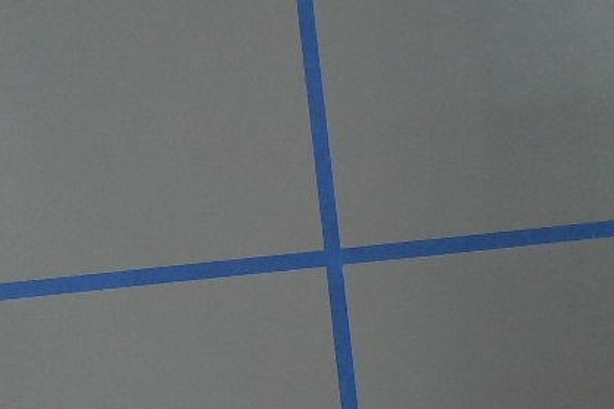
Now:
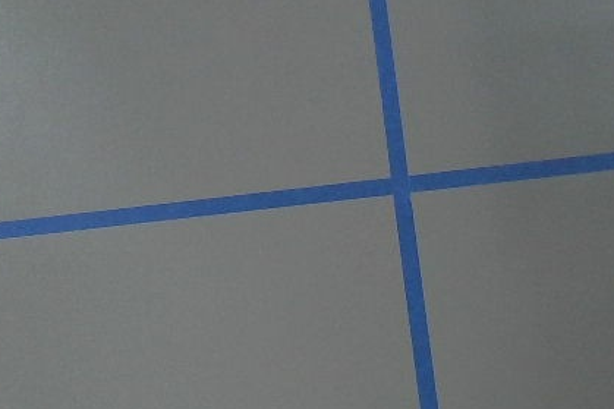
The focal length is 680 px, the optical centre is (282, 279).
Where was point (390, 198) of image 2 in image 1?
[323, 270]
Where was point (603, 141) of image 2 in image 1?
[523, 218]
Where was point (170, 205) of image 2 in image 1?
[111, 274]
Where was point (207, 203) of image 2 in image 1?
[147, 272]
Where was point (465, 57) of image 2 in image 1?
[396, 135]
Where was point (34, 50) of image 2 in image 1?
out of view
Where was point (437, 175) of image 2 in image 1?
[368, 248]
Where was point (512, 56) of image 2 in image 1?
[440, 135]
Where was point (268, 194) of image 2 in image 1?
[207, 264]
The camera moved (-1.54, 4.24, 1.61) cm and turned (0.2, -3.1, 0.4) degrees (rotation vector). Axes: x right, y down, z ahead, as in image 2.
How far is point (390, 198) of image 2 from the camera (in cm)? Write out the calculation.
Match in image 1: (323, 270)
Lens distortion: small
With the camera's turn undone = (323, 270) rotated by (-0.2, 3.1, -0.4) degrees = (360, 272)
Shift in y = 272 - 198 = 74 px
Pixels from centre = 272 - 279 = -7 px
Depth = (focal length * move down - pixels from centre * move ahead) / shift = (680 * 4.24 - (-7) * 1.61) / 74 = (2883.2 - (-11.27)) / 74 = 2894.47 / 74 = 39.1 cm
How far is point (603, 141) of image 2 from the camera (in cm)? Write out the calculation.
Match in image 1: (523, 218)
Lens distortion: small
With the camera's turn undone = (523, 218) rotated by (-0.2, 3.1, -0.4) degrees = (565, 217)
Shift in y = 217 - 141 = 76 px
Pixels from centre = 217 - 279 = -62 px
Depth = (focal length * move down - pixels from centre * move ahead) / shift = (680 * 4.24 - (-62) * 1.61) / 76 = (2883.2 - (-99.82)) / 76 = 2983.02 / 76 = 39.3 cm
